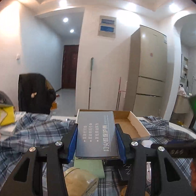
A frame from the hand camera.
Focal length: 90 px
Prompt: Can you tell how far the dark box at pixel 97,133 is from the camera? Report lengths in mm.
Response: 103 mm

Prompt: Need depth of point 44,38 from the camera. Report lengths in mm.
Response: 2016 mm

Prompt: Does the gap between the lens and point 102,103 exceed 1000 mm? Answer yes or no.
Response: yes

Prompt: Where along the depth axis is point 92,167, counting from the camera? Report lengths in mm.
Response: 167 mm

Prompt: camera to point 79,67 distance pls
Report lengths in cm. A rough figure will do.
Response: 157 cm

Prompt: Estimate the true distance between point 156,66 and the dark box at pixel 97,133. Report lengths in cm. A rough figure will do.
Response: 142 cm

